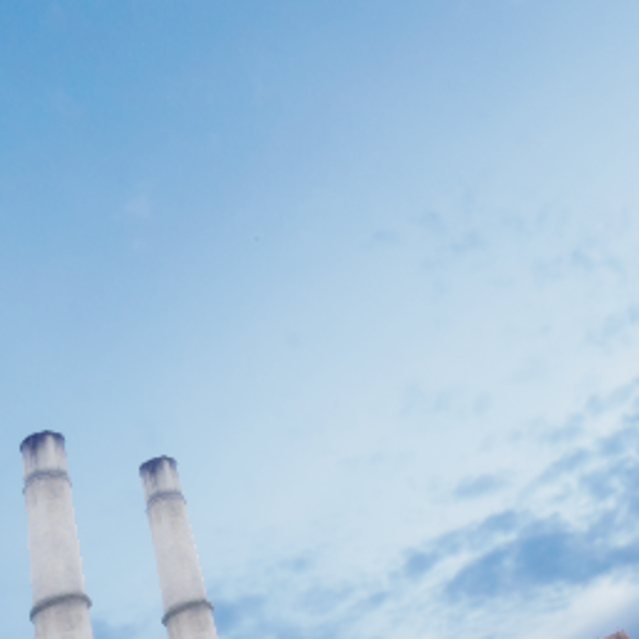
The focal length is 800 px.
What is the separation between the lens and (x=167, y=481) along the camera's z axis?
1748 inches

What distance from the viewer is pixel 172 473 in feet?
148

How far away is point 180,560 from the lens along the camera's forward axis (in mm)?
41466

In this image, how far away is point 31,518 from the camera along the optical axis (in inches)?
1489

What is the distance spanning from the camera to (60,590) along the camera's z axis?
116 feet

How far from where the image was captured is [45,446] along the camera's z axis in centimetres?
4001

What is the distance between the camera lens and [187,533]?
42832mm

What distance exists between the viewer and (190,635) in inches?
1537

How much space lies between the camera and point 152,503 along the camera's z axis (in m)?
43.7
